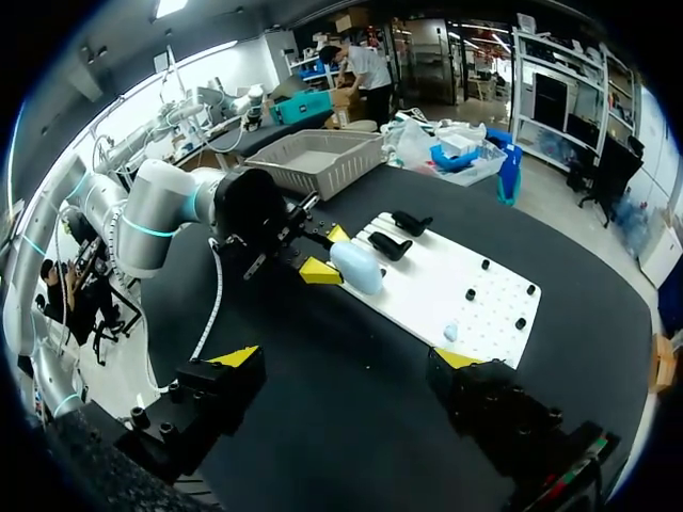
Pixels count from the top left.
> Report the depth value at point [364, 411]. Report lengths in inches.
8.2 in
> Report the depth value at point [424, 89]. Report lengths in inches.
137.2 in
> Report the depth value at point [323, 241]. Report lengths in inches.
9.1 in
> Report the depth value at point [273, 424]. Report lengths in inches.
8.2 in
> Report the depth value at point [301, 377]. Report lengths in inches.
9.7 in
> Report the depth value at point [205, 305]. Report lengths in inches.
13.6 in
